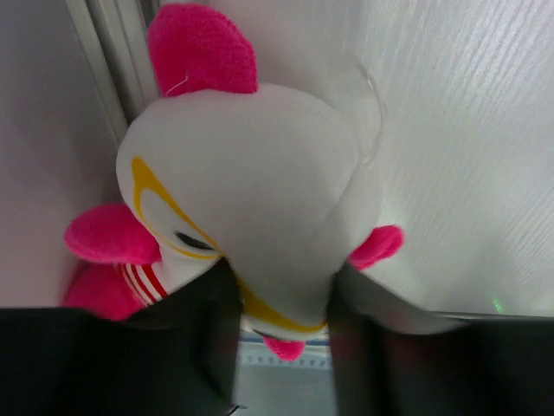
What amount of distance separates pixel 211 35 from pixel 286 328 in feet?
0.296

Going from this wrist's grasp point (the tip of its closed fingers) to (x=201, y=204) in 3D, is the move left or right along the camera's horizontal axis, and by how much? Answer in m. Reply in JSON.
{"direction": "left", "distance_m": 0.024}

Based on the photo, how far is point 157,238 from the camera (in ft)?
0.395

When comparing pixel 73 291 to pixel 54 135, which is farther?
pixel 73 291

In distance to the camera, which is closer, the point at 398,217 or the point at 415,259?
the point at 398,217

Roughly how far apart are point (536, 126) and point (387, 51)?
0.077m

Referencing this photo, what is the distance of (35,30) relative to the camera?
0.126 metres

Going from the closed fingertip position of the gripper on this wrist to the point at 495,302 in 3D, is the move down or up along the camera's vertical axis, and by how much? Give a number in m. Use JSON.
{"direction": "down", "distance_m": 0.052}

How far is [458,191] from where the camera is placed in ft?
0.568

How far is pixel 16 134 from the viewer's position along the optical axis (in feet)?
0.435

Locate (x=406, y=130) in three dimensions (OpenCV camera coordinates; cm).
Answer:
(5.5, -3.4, 14.7)

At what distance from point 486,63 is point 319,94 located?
0.207 ft

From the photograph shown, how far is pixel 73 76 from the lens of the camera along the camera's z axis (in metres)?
0.142

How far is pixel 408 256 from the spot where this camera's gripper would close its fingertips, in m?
0.104

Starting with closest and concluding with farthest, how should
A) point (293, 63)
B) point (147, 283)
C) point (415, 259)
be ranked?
1. point (293, 63)
2. point (147, 283)
3. point (415, 259)

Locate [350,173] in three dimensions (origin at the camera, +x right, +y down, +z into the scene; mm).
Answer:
(21, -11, 105)

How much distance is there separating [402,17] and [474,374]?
119 millimetres

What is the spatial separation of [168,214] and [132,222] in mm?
36

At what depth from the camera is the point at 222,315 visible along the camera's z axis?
73 mm

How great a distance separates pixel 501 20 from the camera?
0.114m

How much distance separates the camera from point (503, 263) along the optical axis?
0.713ft

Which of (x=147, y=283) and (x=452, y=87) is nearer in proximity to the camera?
(x=452, y=87)

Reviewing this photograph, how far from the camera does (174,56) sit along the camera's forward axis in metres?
0.098

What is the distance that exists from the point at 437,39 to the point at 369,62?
0.024 metres

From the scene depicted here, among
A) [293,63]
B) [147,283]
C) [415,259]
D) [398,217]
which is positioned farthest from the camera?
[415,259]

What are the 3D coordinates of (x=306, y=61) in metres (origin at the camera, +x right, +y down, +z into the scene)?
(0.010, -0.056, 0.127)

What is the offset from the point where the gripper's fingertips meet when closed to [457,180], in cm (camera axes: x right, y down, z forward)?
(8.7, -3.3, 1.8)
